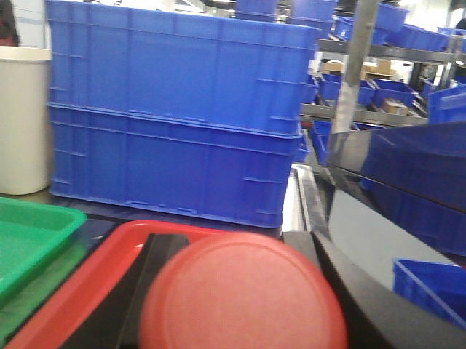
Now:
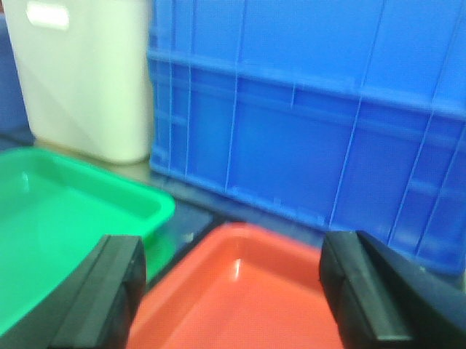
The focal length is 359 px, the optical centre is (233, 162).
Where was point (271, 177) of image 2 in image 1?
[157, 188]
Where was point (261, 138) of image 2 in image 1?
[146, 160]
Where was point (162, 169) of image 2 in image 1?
[64, 194]
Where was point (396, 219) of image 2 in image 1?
[240, 202]
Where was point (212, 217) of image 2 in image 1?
[113, 222]
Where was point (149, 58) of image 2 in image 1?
[50, 110]
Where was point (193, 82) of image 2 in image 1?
[89, 124]
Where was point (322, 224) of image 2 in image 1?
[195, 214]
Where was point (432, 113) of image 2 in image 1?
[250, 132]
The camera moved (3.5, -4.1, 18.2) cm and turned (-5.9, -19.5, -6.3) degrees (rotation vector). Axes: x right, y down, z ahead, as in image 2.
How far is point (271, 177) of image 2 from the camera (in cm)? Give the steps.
Same point in image 1: (157, 188)
Lens distortion: small
With the camera's turn undone = (157, 188) rotated by (5.9, 19.5, 6.3) degrees = (280, 149)
Shift in y = 149 − 177 = -28 px
Pixels from centre = 149 − 162 = -13 px
Depth = (focal length × move down − pixels from centre × move ahead) / shift = (359 × (-4.1) − (-13) × 18.2) / (-28) = (-1471.9 − (-236.6)) / (-28) = -1235.3 / (-28) = 44.1 cm
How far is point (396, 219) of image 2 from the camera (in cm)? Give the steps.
Same point in image 1: (240, 202)
Lens distortion: small
With the camera's turn undone = (240, 202) rotated by (5.9, 19.5, 6.3) degrees = (365, 174)
Shift in y = 174 − 219 = -45 px
Pixels from centre = 174 − 162 = 12 px
Depth = (focal length × move down − pixels from centre × move ahead) / shift = (359 × (-4.1) − 12 × 18.2) / (-45) = (-1471.9 − 218.4) / (-45) = -1690.3 / (-45) = 37.6 cm
